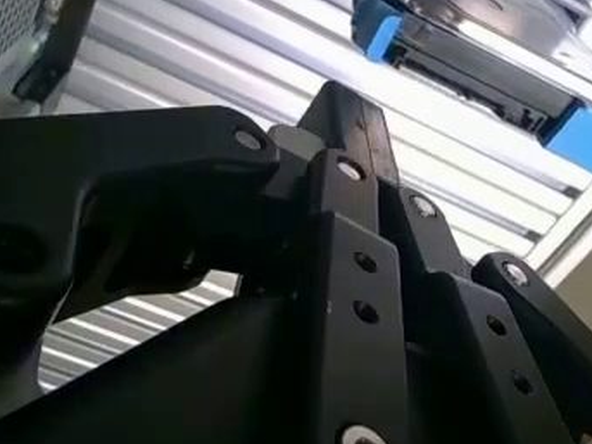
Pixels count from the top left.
<question>Find the distance between the disk located at 492,64 and the camera.</question>
<answer>20.9 centimetres</answer>
<question>Tell me which of pixel 333,360 and pixel 384,54 is more distant from the lens.</question>
<answer>pixel 384,54</answer>
<question>How far into the scene is pixel 375,361, counting from the camera?</question>
<answer>7.6 centimetres</answer>
<question>I'm trying to figure out how much farther back pixel 78,95 is than pixel 363,159. Any idea?</question>
<answer>27.1 centimetres</answer>
<question>Is pixel 470,152 nearer than 20 centimetres to the camera or not?</question>
<answer>no</answer>
<question>What's the range from the camera to pixel 385,99?</question>
<answer>38.8 centimetres</answer>
<question>Q: distance between pixel 363,159 and the disk located at 492,64?</question>
<answer>10.5 centimetres</answer>
